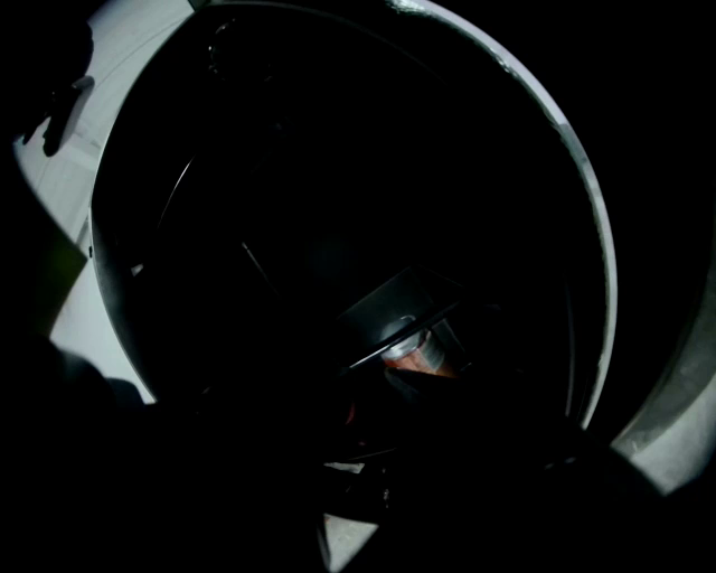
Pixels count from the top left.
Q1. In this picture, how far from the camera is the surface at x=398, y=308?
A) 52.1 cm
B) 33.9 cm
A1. B

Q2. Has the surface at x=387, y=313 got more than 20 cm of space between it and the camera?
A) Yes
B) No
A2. A

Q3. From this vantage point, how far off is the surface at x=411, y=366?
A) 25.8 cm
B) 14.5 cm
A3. B

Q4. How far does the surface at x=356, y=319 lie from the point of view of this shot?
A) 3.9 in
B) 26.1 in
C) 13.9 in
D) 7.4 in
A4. C

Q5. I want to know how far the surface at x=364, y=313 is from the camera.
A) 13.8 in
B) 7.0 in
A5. A

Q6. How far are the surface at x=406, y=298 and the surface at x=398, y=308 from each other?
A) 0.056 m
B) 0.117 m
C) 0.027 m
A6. C

